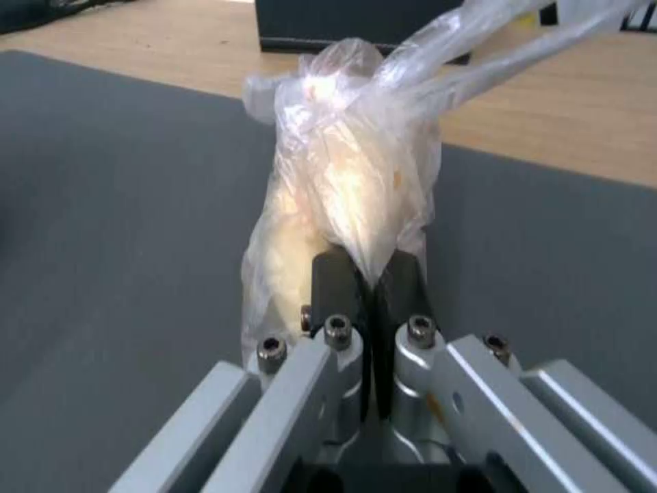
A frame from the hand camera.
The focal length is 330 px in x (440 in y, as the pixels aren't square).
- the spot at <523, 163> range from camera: 7 inches.
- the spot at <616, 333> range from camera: 4 inches.
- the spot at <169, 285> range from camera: 5 inches.
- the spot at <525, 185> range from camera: 7 inches.
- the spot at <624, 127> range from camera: 8 inches.
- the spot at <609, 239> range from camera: 6 inches.
